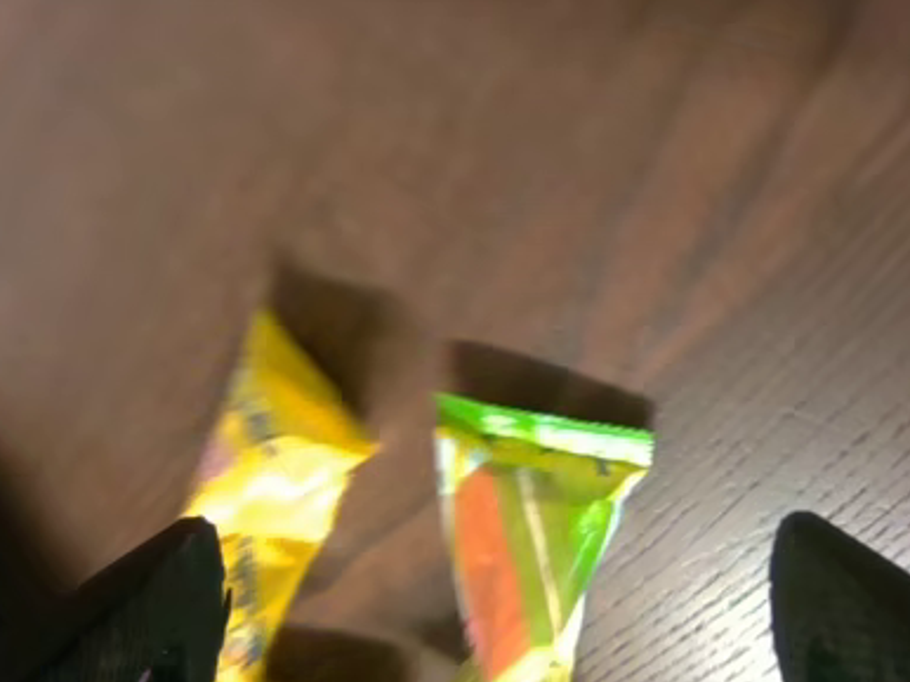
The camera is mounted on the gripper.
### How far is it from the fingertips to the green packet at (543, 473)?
10.1 cm

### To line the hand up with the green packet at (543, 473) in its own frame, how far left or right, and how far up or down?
Right 1.4 cm / down 5.1 cm

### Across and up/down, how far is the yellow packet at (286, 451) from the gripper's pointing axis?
Left 5.5 cm / down 5.5 cm

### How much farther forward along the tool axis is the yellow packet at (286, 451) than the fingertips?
10.0 cm

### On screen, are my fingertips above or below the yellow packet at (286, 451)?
Below

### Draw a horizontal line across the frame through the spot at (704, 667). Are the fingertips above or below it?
Above

